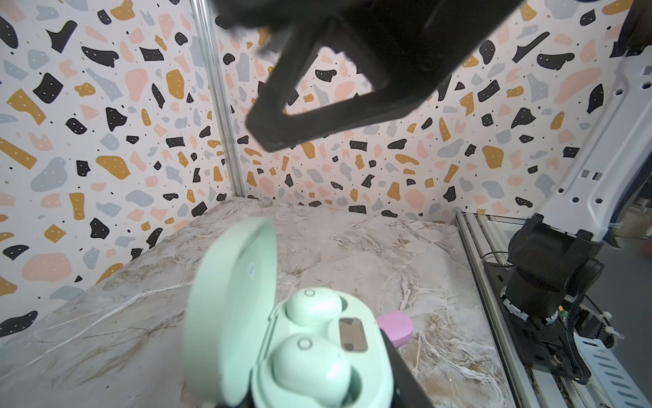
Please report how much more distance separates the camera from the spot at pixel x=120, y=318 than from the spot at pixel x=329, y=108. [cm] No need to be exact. 29 cm.
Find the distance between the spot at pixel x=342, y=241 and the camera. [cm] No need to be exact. 55 cm.
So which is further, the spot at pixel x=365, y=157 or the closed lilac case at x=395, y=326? The spot at pixel x=365, y=157.
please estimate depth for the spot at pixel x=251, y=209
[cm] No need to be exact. 71 cm.
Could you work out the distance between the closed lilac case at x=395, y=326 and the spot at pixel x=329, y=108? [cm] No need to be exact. 32 cm.
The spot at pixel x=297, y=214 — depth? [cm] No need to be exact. 67 cm.
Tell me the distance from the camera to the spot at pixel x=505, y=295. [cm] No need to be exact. 37 cm.
